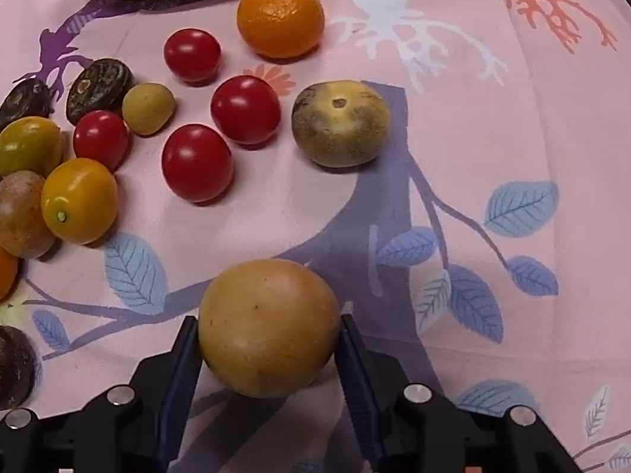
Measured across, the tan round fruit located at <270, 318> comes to 41 mm.
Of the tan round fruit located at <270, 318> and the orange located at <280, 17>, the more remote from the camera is the orange.
